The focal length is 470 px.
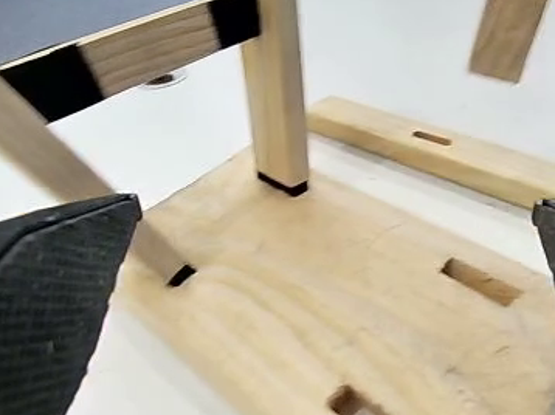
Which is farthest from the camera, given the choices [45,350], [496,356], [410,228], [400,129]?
[400,129]

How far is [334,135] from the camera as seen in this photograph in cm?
37.4

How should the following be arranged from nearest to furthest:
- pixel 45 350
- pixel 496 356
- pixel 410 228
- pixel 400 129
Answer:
1. pixel 45 350
2. pixel 496 356
3. pixel 410 228
4. pixel 400 129

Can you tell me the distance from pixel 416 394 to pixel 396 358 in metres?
0.017

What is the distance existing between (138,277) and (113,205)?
173 millimetres

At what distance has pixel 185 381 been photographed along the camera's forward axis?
23.8 cm

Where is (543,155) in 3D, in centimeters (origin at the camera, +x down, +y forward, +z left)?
(-3.8, 32.3, -19.7)

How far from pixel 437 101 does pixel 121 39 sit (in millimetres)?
285

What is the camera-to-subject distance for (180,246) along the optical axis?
0.896 feet

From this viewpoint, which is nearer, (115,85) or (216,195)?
(115,85)

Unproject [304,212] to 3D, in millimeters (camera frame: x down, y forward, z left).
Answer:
(3, 277, -16)

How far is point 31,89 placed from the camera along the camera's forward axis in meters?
0.186

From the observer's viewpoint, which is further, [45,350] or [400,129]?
[400,129]

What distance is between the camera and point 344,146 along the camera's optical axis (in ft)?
1.201

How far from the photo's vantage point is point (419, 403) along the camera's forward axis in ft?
0.603

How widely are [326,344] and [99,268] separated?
14.1cm

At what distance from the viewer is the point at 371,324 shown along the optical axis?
0.701 ft

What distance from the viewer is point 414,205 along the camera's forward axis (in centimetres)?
30.6

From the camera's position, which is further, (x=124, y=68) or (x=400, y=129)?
(x=400, y=129)

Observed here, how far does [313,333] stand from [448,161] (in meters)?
0.166

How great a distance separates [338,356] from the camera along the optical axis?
20.5 cm

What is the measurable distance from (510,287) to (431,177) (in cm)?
12.4

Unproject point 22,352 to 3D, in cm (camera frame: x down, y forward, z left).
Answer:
(1.9, 7.0, 3.4)
